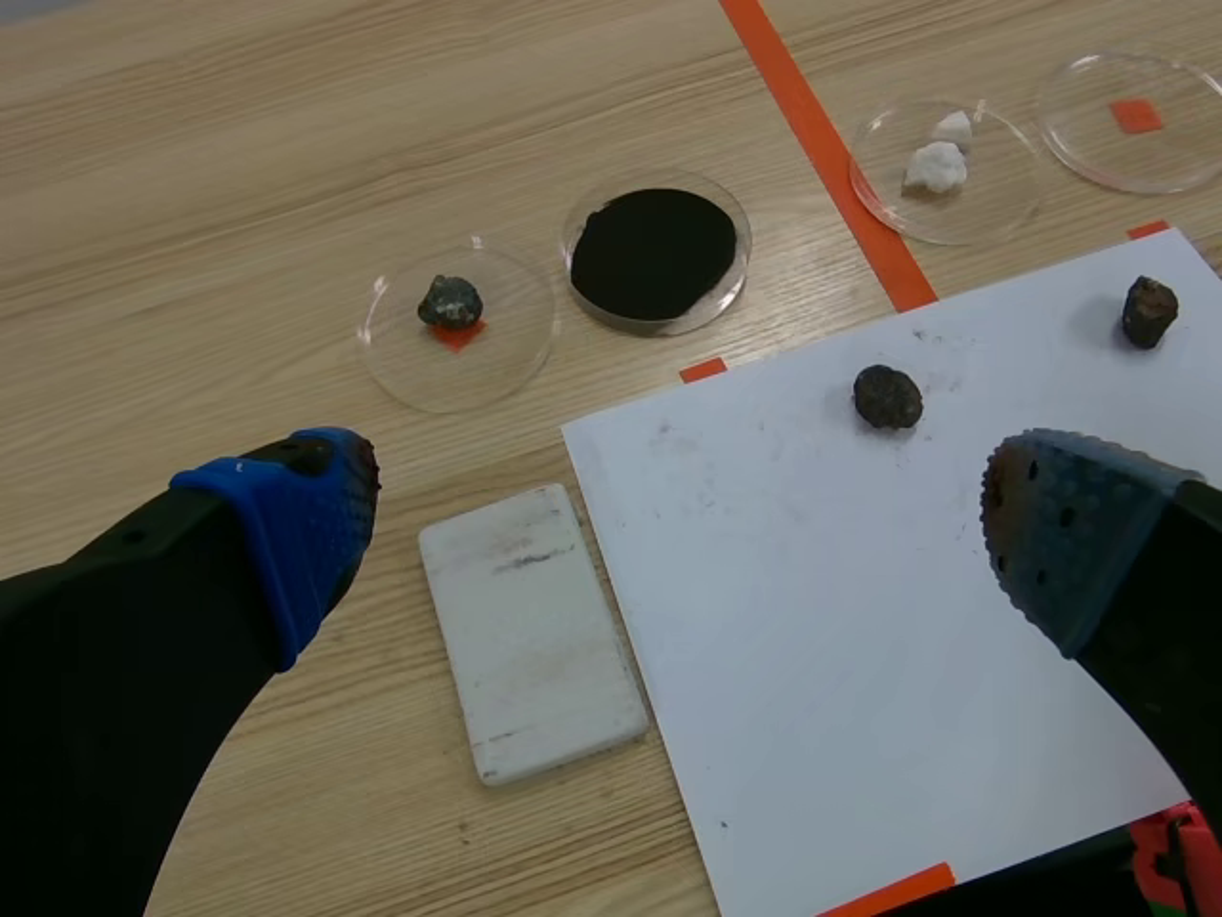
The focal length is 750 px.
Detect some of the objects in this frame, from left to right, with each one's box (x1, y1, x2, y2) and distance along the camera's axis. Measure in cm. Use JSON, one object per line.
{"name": "clear petri dish", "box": [357, 237, 558, 413], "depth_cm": 34.5}
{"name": "dark brown rock", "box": [418, 275, 483, 331], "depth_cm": 33.8}
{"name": "white paper sheet", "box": [565, 231, 1222, 917], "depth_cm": 27.3}
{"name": "black powder", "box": [571, 189, 737, 321], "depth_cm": 35.7}
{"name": "clear petri dish", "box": [850, 99, 1041, 245], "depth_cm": 36.0}
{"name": "dark brown rock", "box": [853, 365, 924, 430], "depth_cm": 30.2}
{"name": "white rock", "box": [903, 141, 968, 193], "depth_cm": 35.6}
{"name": "white rock", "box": [932, 111, 972, 153], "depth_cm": 36.8}
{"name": "clear petri dish", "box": [1039, 52, 1222, 195], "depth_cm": 37.0}
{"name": "dark brown rock", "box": [1121, 277, 1178, 350], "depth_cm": 30.6}

